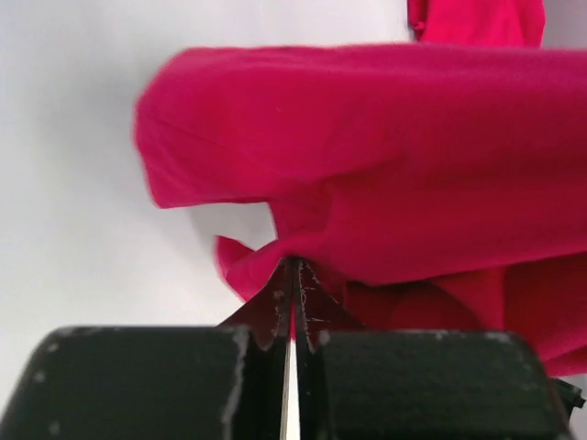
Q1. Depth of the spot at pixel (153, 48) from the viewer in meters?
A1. 0.335

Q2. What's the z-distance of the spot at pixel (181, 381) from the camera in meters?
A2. 0.032

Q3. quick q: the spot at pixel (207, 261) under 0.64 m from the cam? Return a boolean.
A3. true

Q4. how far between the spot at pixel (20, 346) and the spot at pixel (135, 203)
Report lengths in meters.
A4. 0.156

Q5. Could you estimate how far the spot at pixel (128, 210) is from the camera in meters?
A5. 0.335

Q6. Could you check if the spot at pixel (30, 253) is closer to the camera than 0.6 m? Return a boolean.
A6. true

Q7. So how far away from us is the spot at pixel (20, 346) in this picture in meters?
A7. 0.308

